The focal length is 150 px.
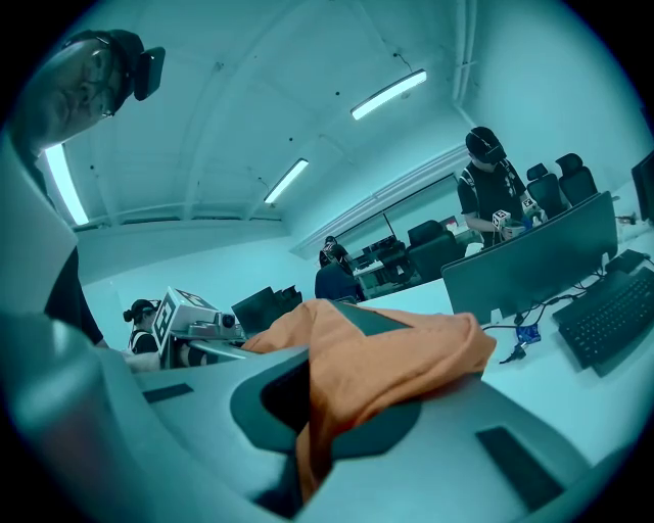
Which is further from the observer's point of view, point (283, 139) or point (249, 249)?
point (249, 249)

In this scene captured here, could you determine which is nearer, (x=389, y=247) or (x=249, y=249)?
(x=389, y=247)

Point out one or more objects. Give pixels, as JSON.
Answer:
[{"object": "backpack", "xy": [378, 368]}]

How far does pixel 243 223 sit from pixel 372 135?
11.523 feet

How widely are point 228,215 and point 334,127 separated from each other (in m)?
2.965

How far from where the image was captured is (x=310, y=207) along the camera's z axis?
3.777 meters

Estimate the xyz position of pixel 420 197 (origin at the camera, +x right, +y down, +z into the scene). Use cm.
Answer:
(193.9, -145.9, 289.8)

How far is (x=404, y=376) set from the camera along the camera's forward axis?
6.4 cm

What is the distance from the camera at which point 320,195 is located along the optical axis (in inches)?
140.07

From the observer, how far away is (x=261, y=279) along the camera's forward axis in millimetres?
3127

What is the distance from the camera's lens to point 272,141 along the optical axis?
2.066 m

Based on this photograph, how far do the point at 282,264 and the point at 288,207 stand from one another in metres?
1.607

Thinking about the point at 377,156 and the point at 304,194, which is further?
the point at 304,194

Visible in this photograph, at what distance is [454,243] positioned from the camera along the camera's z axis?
48.47 inches

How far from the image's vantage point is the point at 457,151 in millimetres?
1865

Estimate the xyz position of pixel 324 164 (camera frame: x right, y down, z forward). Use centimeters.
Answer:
(-12.8, -218.0, 300.7)

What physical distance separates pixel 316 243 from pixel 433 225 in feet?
10.179

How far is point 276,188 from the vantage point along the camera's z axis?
8.170 feet
